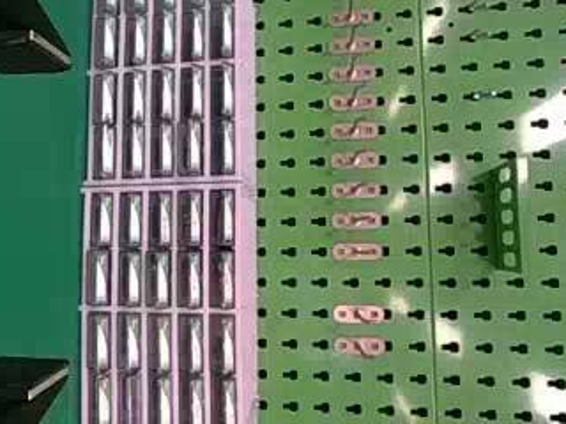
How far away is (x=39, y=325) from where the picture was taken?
0.417m

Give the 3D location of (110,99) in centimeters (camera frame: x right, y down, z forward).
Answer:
(-23.9, -15.6, 51.2)

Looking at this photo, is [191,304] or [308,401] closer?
[191,304]

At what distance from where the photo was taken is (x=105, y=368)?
47.9 centimetres

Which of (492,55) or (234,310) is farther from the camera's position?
(492,55)

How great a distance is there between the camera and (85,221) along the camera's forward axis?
0.504 m

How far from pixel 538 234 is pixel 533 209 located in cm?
3.9

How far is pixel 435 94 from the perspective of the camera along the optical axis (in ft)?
2.102

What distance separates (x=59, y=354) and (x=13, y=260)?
143 millimetres

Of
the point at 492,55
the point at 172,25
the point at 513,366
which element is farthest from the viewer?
the point at 492,55

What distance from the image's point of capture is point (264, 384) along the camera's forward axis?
616mm

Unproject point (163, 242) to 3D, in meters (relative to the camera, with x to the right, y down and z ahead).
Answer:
(-0.156, 0.040, 0.488)

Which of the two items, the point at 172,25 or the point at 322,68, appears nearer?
the point at 172,25

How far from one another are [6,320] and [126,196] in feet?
0.661

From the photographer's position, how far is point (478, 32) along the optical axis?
0.645 meters

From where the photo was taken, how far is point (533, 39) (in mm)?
637

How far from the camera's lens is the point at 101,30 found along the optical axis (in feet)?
1.704

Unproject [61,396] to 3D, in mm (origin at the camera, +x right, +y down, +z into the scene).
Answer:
(-278, 232, 453)

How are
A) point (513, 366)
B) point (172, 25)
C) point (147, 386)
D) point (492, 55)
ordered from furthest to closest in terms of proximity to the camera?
1. point (492, 55)
2. point (513, 366)
3. point (172, 25)
4. point (147, 386)

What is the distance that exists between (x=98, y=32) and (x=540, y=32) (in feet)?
2.254

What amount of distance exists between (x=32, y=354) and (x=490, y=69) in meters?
0.765

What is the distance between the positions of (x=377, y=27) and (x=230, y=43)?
28.8 cm

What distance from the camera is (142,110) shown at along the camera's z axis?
514 mm
